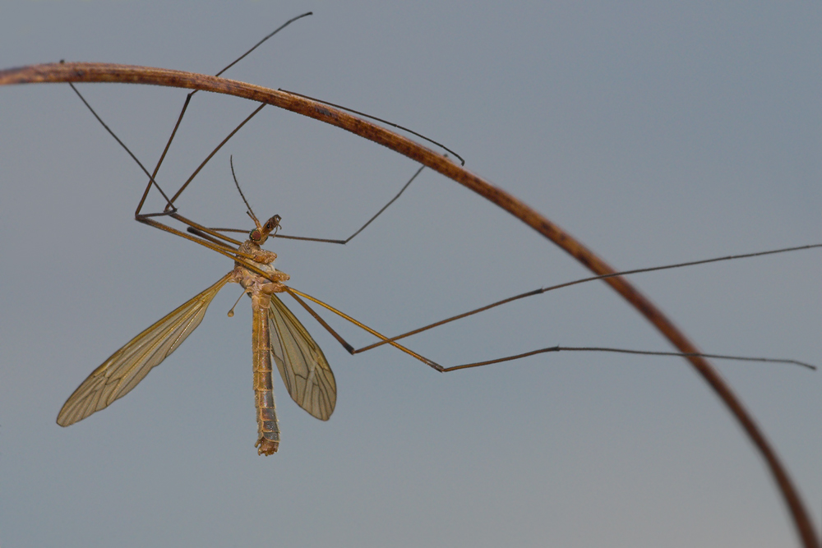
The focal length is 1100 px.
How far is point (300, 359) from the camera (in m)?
0.091
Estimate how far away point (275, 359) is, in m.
0.092
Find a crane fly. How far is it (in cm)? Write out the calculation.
Position in the image: (275, 318)
Edges: (114, 352), (805, 364)
Apparent size = sqrt((805 - 114)^2 + (364 - 352)^2) = 691 px
Actual size ≈ 5.5 cm
Distance from the camera = focal length * actual size / apparent size = 1100 * 5.5 / 691 = 8.8 cm
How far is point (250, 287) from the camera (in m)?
0.092
